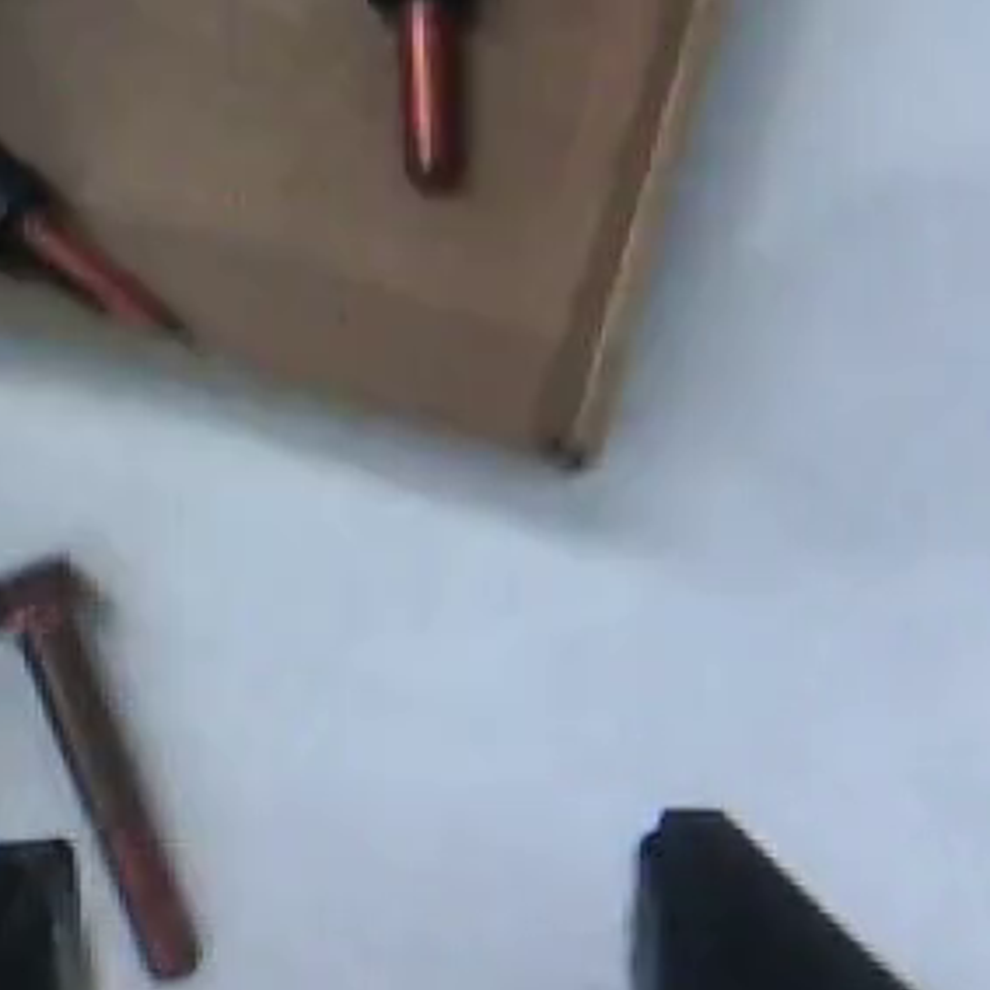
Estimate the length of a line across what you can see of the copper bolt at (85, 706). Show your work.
Real span ~ 6.9 cm
Opposite edges: (21, 571), (202, 954)
Span in pixels = sqrt((202 - 21)**2 + (954 - 571)**2) = 424 px
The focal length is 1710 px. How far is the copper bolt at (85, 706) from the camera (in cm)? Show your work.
Depth = focal length * real span / span in pixels = 1710 * 6.9 / 424 = 27.8 cm
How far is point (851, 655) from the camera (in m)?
0.280
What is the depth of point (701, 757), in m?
0.280
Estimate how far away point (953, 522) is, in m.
0.282
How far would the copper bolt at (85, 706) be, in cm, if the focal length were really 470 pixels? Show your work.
Depth = focal length * real span / span in pixels = 470 * 6.9 / 424 = 7.6 cm
